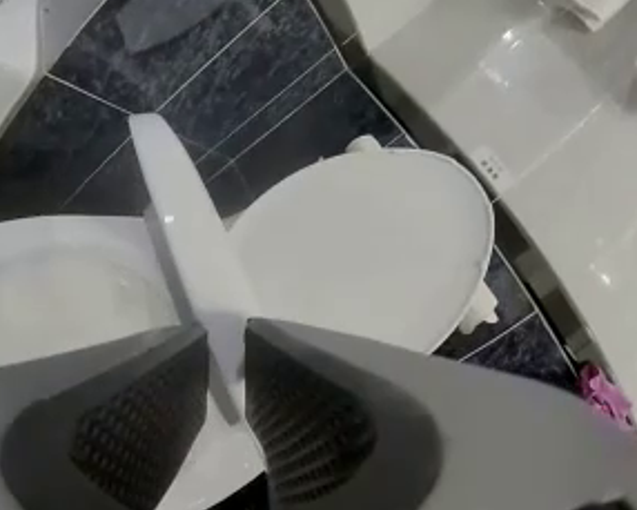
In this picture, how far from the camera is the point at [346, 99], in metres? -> approximately 0.791 metres
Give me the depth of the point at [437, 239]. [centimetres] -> approximately 54.8 centimetres
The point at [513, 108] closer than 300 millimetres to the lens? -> no
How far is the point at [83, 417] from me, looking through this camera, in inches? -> approximately 2.2 inches
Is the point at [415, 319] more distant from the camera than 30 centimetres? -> yes
